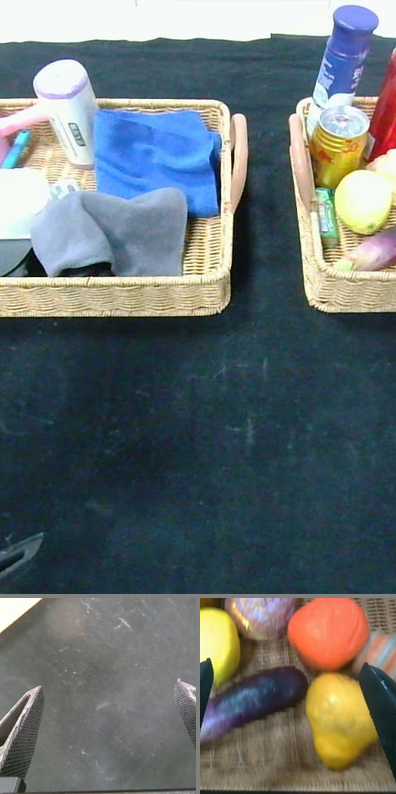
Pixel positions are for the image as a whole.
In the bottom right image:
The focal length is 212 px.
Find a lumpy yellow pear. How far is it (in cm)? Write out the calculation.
Position in the image: (340, 719)
Edges: (321, 674), (354, 761)
Size in pixels = √((354 − 321)² + (761 − 674)²) = 93 px
True size ≈ 8.2 cm
Depth = focal length × true size / size in pixels = 212 × 8.2 / 93 = 18.7 cm
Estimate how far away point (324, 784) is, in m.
0.161
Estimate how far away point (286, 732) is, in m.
0.226
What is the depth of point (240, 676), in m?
0.242
